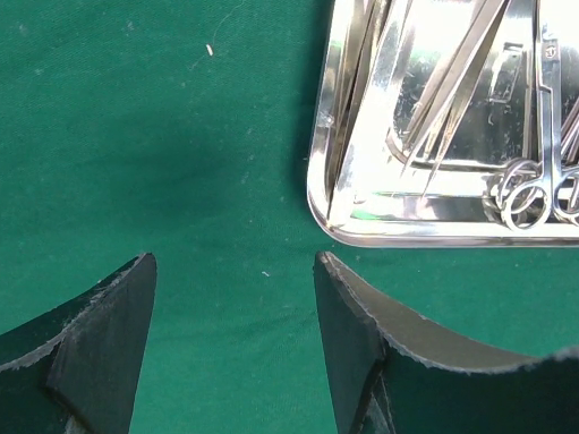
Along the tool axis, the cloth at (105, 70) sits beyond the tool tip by 2.4 in.
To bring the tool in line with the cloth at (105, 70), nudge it left.
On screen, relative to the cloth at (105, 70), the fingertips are lower.
